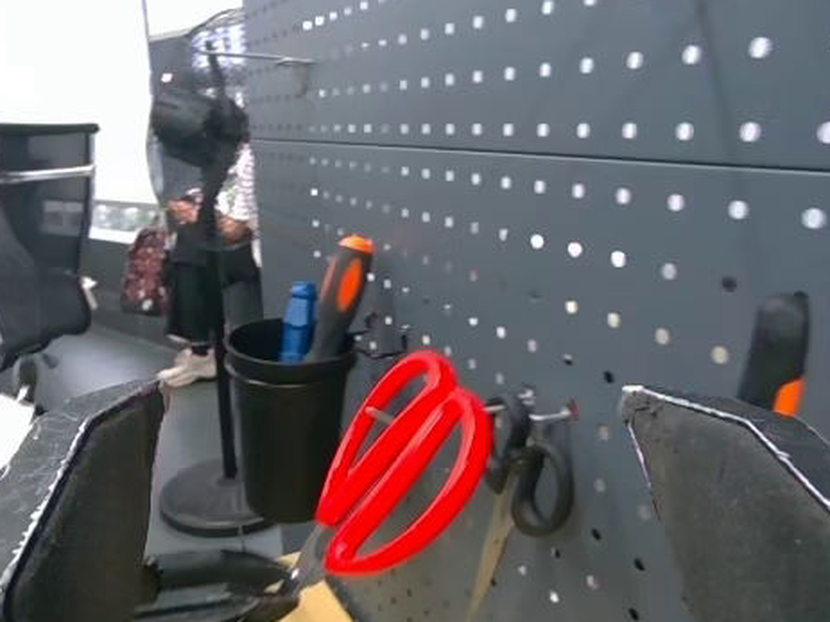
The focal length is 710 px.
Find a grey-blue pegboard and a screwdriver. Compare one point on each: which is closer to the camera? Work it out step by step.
Grey-blue pegboard: at (726, 110), depth ≈ 22.2 cm
Screwdriver: at (343, 287), depth ≈ 43.9 cm
Depths: 22.2 < 43.9
Closer: grey-blue pegboard
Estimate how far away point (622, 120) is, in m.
0.260
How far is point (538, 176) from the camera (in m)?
0.304
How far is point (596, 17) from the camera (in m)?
0.263
